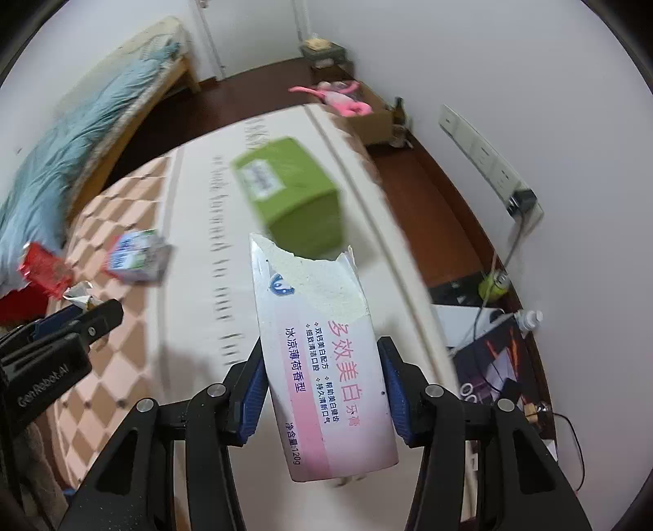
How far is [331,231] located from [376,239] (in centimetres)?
4.9

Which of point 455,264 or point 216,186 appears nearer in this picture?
point 216,186

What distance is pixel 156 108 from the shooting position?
1642 mm

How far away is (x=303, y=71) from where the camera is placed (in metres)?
1.47

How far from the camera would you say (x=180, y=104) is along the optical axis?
1.58m

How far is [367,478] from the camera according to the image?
13.8 centimetres

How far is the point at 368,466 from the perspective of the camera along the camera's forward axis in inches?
3.06

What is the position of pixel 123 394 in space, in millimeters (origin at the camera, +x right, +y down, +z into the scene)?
(-212, 123, 179)

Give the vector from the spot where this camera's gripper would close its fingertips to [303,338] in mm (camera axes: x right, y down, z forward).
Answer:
(-10, -13, -32)

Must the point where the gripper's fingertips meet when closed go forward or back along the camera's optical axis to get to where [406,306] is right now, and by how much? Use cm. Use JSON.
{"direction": "forward", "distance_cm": 6.2}

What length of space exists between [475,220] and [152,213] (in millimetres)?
772

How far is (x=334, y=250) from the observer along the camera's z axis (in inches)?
8.59

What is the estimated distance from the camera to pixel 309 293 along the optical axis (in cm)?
10.4

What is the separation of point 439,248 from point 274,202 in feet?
2.14

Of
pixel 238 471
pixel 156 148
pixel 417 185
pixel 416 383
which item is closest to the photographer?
pixel 416 383

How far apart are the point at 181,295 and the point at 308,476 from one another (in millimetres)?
206

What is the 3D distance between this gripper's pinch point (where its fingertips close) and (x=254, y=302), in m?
0.10

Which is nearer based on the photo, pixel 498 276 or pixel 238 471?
pixel 238 471

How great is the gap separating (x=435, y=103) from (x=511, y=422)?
33.44 inches

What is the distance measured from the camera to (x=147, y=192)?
1.006 ft

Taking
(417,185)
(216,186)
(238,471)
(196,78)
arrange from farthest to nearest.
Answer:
(196,78) → (417,185) → (216,186) → (238,471)

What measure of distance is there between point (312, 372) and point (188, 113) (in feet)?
6.90

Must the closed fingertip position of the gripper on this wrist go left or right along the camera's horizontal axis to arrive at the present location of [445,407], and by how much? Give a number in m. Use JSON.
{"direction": "right", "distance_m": 0.037}

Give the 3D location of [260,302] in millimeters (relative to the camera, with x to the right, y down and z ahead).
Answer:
(-27, 10, 103)

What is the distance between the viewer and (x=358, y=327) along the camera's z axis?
9.8 centimetres

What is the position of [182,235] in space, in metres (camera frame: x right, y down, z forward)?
(-0.164, -0.048, 0.253)

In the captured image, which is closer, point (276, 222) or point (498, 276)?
point (276, 222)
